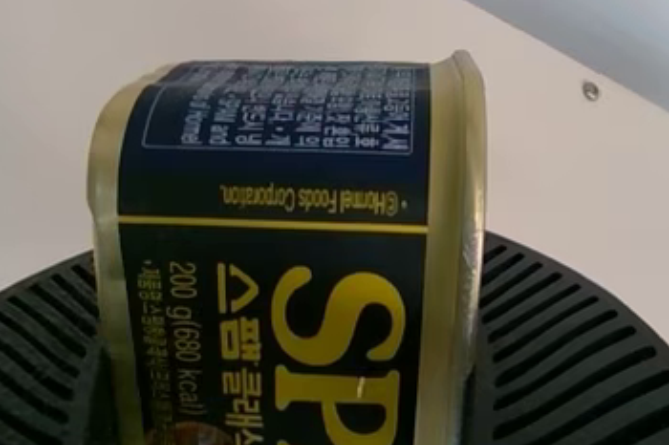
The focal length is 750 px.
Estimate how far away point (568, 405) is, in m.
0.09
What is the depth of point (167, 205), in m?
0.09
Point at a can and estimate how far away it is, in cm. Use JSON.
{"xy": [289, 207], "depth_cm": 9.0}
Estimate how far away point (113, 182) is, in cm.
9.1
